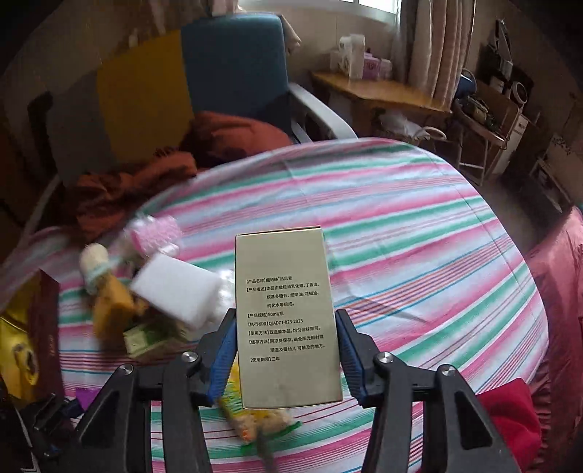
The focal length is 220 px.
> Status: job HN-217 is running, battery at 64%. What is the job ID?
It is HN-217.
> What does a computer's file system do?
It organises how files are stored and found on a drive.
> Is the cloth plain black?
No, the cloth has colourful stripes.
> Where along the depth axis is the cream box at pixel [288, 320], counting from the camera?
11.4 cm
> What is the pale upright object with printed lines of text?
It is a box with Chinese writing on it.
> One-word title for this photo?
Grasp
